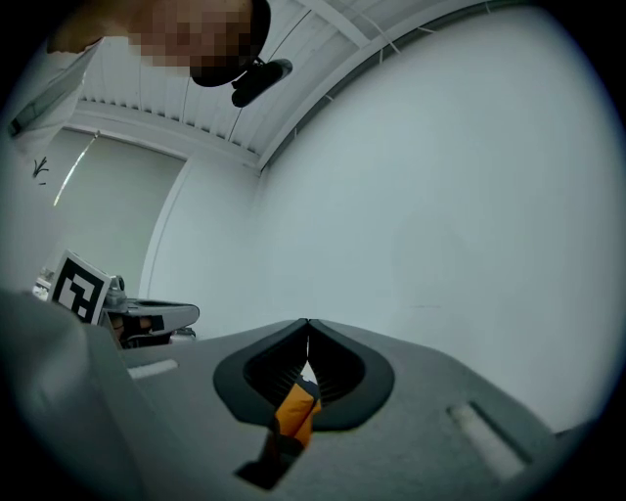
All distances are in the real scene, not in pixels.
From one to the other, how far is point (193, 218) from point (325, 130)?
5.214 ft

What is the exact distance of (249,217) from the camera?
5.883 feet

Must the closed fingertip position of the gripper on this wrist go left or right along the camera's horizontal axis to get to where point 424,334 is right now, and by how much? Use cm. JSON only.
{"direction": "right", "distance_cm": 31.2}

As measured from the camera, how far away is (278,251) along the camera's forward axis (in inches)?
42.16

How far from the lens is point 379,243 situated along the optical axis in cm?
49.2

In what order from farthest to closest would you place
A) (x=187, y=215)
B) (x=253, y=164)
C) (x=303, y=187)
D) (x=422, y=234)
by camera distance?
(x=253, y=164)
(x=187, y=215)
(x=303, y=187)
(x=422, y=234)

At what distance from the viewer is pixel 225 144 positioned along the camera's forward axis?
158.0 cm

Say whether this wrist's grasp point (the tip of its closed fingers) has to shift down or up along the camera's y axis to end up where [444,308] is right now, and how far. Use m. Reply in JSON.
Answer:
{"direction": "down", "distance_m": 0.103}

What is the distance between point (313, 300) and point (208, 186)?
71.01 inches

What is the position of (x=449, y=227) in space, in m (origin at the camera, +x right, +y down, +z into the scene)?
(0.381, -0.059, 0.320)

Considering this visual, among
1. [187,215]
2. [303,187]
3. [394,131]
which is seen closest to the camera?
[394,131]

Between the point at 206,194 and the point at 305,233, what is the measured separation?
1471mm

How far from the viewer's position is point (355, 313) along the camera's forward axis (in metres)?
0.499

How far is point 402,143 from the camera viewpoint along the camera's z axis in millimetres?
472

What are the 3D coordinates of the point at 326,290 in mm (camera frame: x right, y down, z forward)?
(60, 183, 635)

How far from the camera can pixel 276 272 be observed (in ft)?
3.377

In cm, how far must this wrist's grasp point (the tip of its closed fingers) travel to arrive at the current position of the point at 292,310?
75.0

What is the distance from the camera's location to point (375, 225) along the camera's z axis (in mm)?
517

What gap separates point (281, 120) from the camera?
4.593 feet

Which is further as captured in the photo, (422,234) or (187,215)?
(187,215)

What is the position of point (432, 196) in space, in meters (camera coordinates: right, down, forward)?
(0.373, -0.164, 0.367)

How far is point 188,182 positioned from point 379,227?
201.1 centimetres

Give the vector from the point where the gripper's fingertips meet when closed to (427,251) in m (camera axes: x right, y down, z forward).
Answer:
(0.338, -0.044, 0.252)

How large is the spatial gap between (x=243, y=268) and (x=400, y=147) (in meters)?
1.784

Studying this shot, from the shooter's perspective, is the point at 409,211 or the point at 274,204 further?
the point at 274,204

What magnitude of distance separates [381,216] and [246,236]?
5.344 feet

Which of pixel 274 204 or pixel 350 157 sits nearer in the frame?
pixel 350 157
